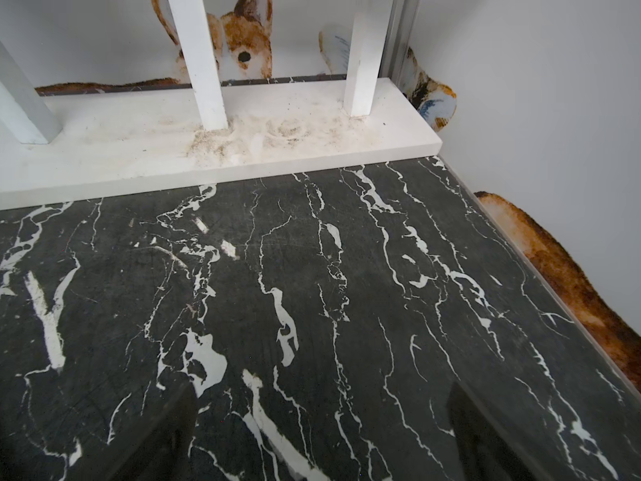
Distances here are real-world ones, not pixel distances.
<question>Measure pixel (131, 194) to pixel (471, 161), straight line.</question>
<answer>Taking depth into account, pixel (131, 194) and pixel (471, 161) are 36.9cm apart.</answer>
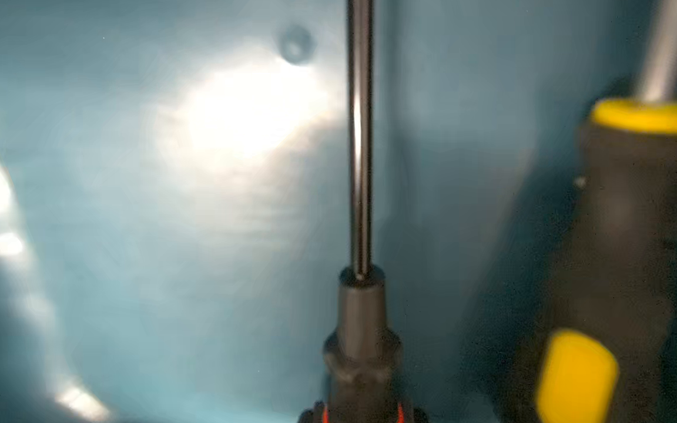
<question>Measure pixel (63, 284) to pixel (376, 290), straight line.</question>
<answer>Taking depth into account, pixel (63, 284) and pixel (376, 290) are 7.9cm apart.</answer>
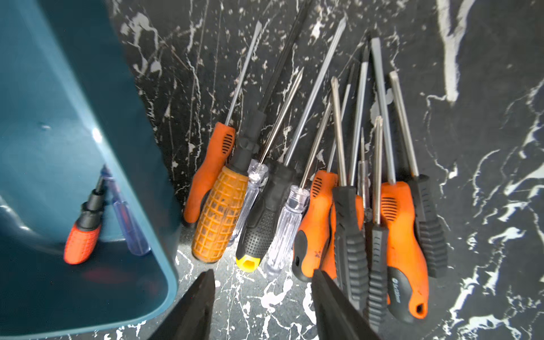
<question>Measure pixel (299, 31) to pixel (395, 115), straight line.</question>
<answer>Taking depth into account, pixel (299, 31) and pixel (395, 115) are 8.9cm apart.</answer>
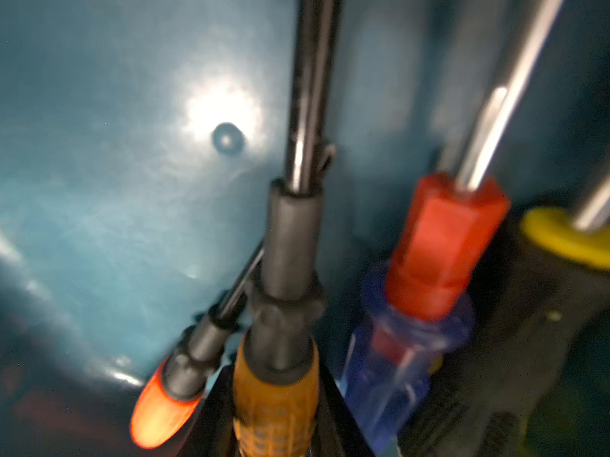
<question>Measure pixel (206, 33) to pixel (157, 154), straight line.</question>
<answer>Taking depth into account, pixel (206, 33) and pixel (157, 154) are 3.0cm apart.</answer>
